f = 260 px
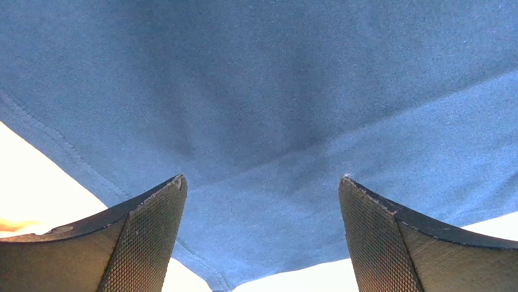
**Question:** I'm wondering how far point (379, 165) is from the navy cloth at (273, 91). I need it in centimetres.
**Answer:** 8.3

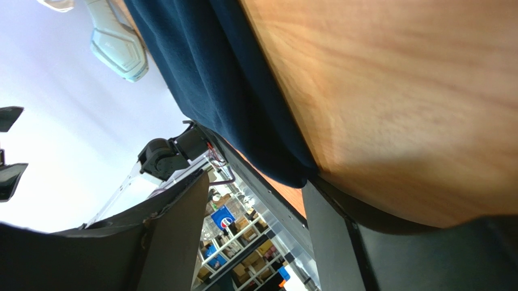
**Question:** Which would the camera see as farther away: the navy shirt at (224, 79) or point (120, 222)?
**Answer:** navy shirt at (224, 79)

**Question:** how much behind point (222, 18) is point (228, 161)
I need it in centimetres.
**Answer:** 46.9

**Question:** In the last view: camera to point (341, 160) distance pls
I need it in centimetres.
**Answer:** 10.4

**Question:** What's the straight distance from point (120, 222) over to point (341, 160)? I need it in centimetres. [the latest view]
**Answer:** 8.1

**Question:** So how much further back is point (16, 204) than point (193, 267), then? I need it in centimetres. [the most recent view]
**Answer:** 63.4

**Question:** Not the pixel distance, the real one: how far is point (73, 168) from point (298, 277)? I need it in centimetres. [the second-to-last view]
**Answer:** 20.8

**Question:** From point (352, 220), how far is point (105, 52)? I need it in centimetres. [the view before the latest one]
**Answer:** 14.6

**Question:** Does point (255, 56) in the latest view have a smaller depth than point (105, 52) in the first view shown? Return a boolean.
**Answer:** True

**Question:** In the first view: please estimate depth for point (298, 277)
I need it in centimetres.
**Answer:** 24.7

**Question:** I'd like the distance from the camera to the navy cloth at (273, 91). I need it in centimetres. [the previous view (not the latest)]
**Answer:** 13.8

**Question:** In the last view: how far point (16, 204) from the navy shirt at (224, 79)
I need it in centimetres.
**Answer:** 95.8

